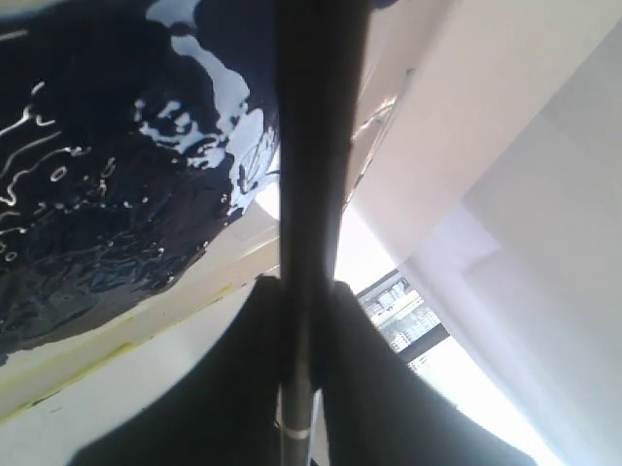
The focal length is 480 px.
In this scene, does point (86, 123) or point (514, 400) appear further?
point (514, 400)

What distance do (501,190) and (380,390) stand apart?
1.703 feet

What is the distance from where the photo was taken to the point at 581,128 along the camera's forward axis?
0.46 m

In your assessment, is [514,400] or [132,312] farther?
[514,400]

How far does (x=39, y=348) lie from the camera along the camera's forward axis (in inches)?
7.19

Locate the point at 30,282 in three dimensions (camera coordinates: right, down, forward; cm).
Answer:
(-8.4, 2.2, 14.6)

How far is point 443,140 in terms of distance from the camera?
322 millimetres

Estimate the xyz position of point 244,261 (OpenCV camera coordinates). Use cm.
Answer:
(-3.5, 2.7, 25.3)

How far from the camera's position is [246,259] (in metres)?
0.25

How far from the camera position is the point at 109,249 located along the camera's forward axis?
0.16 m

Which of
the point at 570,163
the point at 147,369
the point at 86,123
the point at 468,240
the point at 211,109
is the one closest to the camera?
the point at 86,123

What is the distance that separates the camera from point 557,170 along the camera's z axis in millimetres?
492

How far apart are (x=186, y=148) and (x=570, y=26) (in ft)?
0.95

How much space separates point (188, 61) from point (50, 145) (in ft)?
0.12

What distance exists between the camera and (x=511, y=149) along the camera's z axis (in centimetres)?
51.9

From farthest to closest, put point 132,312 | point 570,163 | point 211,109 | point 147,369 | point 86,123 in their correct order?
point 570,163 > point 147,369 > point 132,312 > point 211,109 > point 86,123

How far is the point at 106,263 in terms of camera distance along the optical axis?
0.543 feet

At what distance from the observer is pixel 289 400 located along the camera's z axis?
0.12m

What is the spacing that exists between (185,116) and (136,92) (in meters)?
0.02

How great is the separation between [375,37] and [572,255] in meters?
0.45

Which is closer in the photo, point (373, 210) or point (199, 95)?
point (199, 95)

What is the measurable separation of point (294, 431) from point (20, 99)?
10.3 centimetres

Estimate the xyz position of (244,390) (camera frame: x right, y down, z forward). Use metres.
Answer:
(-0.010, 0.027, 0.073)
